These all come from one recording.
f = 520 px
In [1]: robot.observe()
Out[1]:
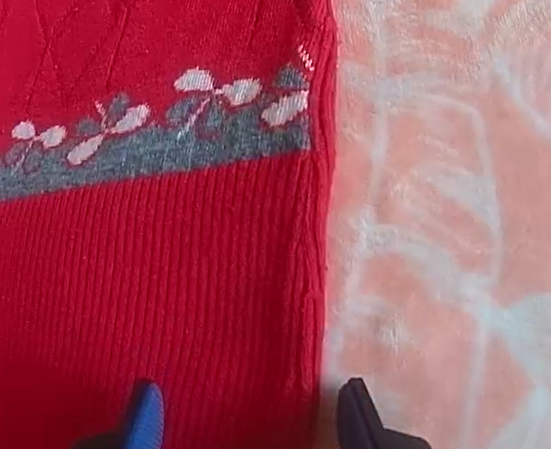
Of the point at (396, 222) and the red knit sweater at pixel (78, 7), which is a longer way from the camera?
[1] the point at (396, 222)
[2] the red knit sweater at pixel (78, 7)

[2]

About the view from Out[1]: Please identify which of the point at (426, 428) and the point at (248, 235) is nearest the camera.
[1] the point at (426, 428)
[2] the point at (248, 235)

[1]

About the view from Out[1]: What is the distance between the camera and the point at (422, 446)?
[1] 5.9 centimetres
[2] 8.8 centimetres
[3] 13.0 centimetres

[2]

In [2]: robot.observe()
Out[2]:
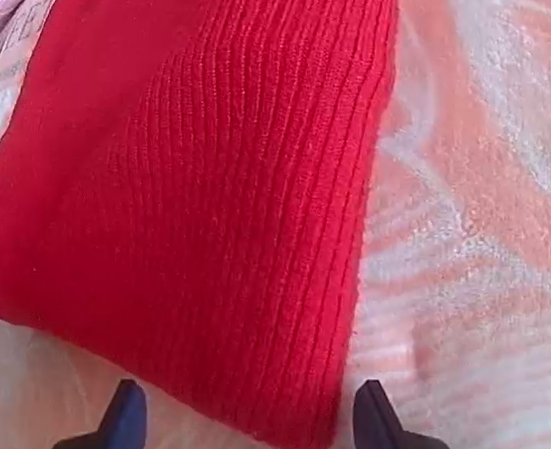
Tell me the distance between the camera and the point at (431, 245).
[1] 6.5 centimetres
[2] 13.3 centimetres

[2]

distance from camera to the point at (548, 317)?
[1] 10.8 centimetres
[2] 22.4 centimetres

[1]

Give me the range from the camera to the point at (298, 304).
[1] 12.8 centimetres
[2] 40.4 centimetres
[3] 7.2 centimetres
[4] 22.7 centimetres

[1]

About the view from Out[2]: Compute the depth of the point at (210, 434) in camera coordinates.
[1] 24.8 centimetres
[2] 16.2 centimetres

[2]

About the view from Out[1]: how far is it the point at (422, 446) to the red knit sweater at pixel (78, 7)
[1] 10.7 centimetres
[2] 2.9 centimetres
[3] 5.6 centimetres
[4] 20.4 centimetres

[4]

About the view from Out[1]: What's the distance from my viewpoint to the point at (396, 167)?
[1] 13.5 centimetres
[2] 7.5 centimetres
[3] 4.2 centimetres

[1]

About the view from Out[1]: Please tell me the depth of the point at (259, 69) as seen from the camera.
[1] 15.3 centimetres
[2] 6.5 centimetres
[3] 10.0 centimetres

[1]

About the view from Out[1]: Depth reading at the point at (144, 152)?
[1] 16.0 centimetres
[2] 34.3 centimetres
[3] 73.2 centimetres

[1]

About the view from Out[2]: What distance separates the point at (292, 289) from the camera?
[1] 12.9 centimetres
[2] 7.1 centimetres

[1]

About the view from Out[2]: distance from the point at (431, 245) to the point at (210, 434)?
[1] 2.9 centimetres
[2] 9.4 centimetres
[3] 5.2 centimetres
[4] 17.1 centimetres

[2]

